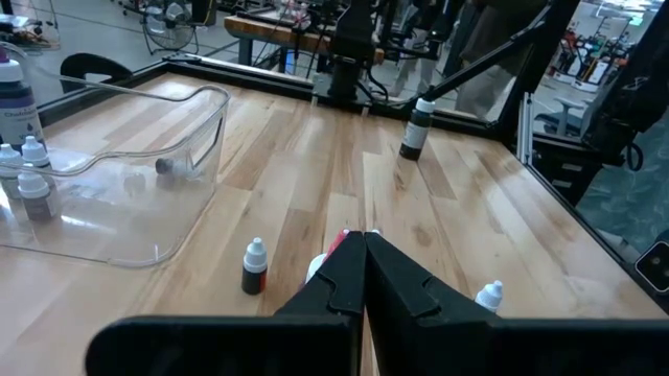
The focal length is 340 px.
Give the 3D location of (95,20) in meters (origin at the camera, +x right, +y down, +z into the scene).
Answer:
(-2.697, -1.909, 3.734)

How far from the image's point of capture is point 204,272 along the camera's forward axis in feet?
0.895

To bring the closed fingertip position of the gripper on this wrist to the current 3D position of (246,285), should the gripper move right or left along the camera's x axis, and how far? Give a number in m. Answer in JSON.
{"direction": "left", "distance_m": 0.080}

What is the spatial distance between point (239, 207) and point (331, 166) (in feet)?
0.538

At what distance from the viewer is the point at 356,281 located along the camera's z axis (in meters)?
0.071

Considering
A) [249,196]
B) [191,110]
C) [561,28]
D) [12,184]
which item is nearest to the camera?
[12,184]

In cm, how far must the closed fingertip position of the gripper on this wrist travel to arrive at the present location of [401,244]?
25.4

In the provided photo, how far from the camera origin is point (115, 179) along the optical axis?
241 mm

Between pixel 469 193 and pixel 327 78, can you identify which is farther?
pixel 327 78

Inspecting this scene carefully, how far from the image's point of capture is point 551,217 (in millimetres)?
475

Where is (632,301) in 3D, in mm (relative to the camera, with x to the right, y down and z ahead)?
(308, 115, 348)

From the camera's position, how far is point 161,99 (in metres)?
0.560

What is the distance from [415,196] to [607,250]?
9.74 inches

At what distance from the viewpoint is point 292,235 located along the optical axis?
1.092ft

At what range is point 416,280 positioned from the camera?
0.233 feet

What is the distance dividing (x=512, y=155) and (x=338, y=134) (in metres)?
0.362

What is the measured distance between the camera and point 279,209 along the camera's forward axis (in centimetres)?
36.7

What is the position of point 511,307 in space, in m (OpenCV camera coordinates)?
(0.159, 0.106, 0.306)

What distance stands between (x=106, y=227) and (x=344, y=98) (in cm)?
51.4

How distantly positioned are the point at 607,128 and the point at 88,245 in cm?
87.9

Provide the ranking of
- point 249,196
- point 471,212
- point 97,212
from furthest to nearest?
1. point 471,212
2. point 249,196
3. point 97,212

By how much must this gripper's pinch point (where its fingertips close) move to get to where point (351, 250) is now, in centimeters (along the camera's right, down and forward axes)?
(-0.6, -0.4, -2.1)

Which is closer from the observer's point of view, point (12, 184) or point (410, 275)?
point (410, 275)

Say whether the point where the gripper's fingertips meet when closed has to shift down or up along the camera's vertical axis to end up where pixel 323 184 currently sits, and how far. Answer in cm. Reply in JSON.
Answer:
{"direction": "up", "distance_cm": 2.8}

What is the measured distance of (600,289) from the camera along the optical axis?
0.354 m

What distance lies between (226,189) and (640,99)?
2.532ft

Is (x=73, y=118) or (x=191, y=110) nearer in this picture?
(x=73, y=118)
